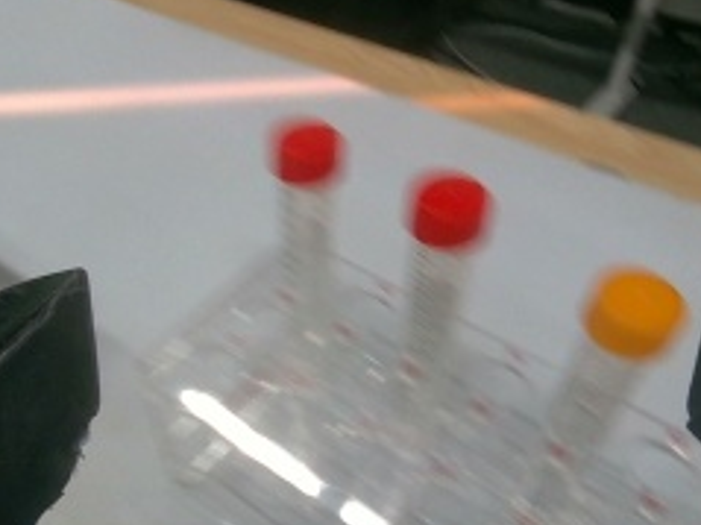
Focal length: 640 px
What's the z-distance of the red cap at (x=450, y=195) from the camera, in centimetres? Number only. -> 16.3
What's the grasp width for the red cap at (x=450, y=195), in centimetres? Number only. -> 1.8
